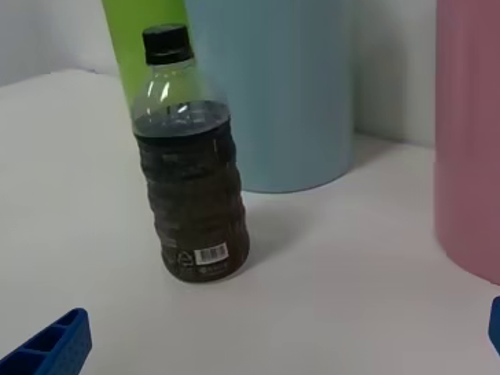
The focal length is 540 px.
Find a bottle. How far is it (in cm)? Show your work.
Location: (183, 136)
Edges: (162, 25), (212, 279)
Apparent span = sqrt((212 - 162)^2 + (279 - 25)^2) = 259 px
Actual span: about 18.4 cm
Depth = focal length * actual span / apparent span = 540 * 18.4 / 259 = 38.4 cm
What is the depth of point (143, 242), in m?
0.460
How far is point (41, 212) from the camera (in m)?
0.527
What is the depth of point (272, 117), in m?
0.485
